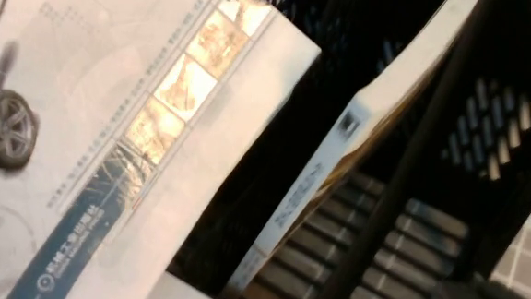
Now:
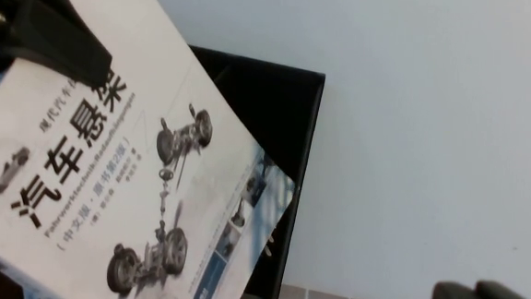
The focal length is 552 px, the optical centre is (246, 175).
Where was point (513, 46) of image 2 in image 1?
out of view
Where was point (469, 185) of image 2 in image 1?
out of view
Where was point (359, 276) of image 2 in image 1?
out of view
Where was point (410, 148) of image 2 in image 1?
out of view
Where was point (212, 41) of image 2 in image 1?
out of view
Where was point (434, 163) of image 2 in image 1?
out of view
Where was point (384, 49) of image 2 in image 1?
out of view
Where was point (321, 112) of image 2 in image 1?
out of view
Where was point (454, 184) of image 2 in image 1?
out of view
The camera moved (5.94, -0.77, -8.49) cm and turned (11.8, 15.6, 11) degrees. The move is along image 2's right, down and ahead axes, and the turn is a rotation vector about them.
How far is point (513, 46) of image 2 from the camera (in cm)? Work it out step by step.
Same point in image 1: out of view, so can't triangulate
Depth by eye: about 44.7 cm
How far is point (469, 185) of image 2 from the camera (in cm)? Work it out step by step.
Same point in image 1: out of view, so can't triangulate
Depth by eye: about 53.5 cm
